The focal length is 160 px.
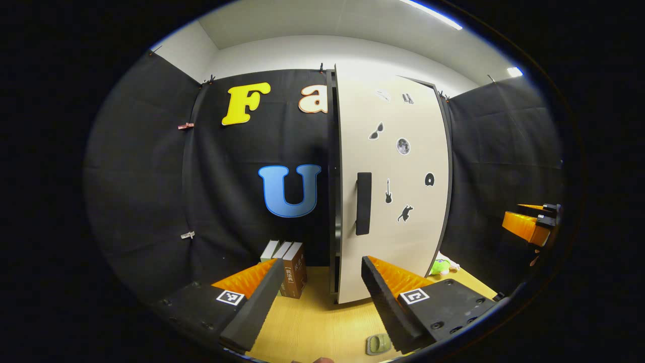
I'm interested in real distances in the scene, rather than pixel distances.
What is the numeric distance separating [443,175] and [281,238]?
0.839m

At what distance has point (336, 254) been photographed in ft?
1.458

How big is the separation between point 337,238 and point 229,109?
933 millimetres

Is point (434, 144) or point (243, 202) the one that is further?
point (243, 202)

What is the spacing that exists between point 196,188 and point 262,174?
41.2cm

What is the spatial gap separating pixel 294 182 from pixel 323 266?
0.583 m

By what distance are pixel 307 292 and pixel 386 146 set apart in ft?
2.406

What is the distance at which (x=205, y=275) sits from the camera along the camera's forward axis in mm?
668

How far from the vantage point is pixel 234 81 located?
712 mm

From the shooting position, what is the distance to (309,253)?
0.867 m

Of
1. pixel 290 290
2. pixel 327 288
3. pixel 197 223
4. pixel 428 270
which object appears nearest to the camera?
pixel 428 270

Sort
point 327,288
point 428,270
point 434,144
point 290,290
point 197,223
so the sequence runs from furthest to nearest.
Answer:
point 197,223, point 327,288, point 290,290, point 428,270, point 434,144

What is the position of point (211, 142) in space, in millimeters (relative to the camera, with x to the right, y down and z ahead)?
(-610, -266, 720)

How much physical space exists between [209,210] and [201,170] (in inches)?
10.14

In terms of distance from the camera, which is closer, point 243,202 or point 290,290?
point 290,290

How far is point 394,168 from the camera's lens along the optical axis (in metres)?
0.342

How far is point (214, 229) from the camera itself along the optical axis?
0.751 meters

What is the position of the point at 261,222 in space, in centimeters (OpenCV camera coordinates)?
(-32.8, 23.8, 82.1)

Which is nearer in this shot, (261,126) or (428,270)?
(428,270)

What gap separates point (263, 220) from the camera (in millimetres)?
823

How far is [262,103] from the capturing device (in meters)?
0.770

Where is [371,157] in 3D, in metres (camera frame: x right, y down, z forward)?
(0.107, -0.067, 0.331)

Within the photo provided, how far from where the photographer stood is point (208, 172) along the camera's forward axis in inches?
28.44
